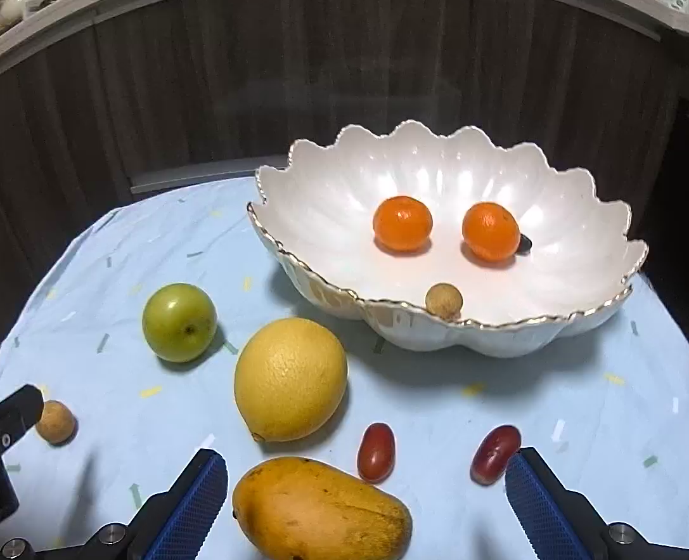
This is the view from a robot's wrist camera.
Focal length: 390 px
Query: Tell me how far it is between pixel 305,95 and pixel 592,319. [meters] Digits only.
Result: 0.54
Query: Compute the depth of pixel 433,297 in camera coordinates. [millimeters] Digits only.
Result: 238
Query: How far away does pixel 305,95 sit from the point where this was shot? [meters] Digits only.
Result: 0.57
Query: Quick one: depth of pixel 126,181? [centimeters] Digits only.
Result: 65
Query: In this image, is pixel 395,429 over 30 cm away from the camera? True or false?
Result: false
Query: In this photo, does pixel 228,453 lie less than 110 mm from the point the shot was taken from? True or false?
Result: false
